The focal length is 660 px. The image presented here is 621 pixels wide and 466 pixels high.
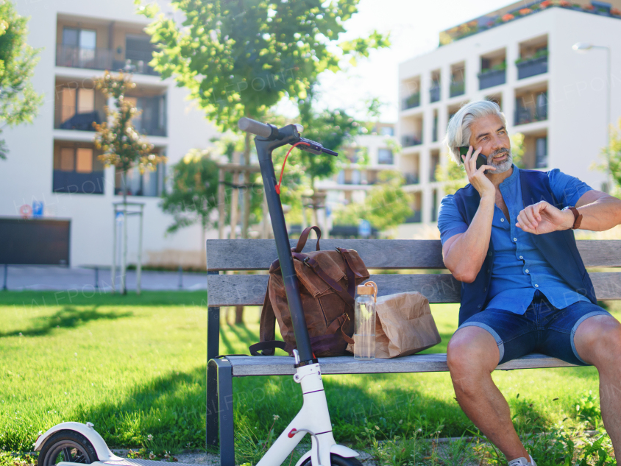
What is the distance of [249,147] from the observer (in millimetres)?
9785

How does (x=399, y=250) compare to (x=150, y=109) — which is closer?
(x=399, y=250)

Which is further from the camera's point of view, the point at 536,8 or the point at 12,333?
the point at 536,8

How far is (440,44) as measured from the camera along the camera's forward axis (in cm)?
4324

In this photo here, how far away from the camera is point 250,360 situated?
265 centimetres

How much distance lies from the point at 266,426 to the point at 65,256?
29.3 m

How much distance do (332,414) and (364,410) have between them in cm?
20

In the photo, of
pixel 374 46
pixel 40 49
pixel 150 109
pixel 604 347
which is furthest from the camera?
pixel 150 109

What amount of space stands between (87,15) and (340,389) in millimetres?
30071

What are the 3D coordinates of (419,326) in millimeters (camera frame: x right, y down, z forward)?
(486, 416, 2893)

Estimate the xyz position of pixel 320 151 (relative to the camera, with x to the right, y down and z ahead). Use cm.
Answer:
(4, -32, 259)

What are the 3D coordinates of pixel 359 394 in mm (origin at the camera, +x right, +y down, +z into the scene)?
(315, 1034, 4179)

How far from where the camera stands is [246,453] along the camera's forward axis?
3001 mm

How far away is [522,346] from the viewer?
276 centimetres

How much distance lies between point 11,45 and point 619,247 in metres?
14.4

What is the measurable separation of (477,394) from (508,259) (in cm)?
76

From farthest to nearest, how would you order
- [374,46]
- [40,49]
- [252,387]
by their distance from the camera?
[40,49]
[374,46]
[252,387]

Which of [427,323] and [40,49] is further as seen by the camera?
[40,49]

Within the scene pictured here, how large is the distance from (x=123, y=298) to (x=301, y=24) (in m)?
6.89

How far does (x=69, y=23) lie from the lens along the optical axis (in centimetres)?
3127

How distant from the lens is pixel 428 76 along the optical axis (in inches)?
1722

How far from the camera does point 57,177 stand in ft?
99.0

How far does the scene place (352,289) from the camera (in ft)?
9.09
